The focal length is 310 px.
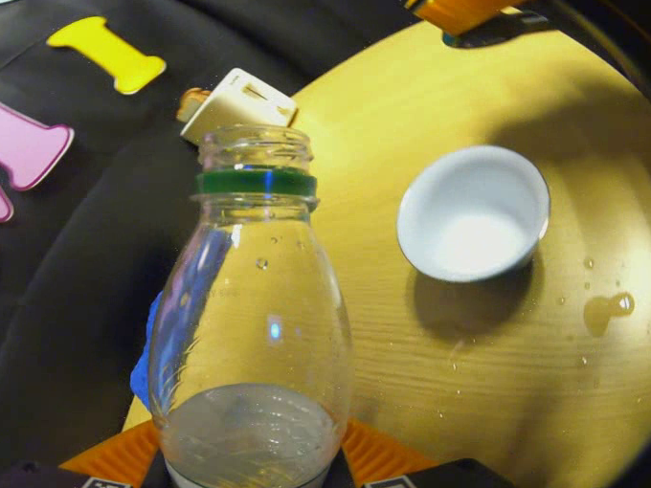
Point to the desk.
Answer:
(537, 382)

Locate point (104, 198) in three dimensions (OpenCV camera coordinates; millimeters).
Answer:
(-356, -97, 406)

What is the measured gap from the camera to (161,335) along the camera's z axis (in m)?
0.07

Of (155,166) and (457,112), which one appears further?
(155,166)

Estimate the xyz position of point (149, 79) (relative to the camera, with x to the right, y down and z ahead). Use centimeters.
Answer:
(-33.4, -41.6, 48.7)

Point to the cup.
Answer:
[473, 212]

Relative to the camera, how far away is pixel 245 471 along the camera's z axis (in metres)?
0.06

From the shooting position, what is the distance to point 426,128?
0.30 metres

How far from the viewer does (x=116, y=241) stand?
1.350 feet

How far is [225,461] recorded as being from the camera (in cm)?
5.8

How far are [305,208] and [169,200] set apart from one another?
519 millimetres

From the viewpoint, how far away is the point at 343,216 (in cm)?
33.0

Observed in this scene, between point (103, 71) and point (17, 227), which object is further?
point (103, 71)

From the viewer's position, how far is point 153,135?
497mm

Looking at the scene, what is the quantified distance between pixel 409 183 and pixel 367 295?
0.421 ft

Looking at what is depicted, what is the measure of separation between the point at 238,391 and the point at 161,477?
0.143 ft

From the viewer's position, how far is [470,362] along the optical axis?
168 mm

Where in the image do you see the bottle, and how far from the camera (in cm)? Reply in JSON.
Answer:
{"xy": [250, 335], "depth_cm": 6.4}

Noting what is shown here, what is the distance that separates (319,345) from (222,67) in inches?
31.68
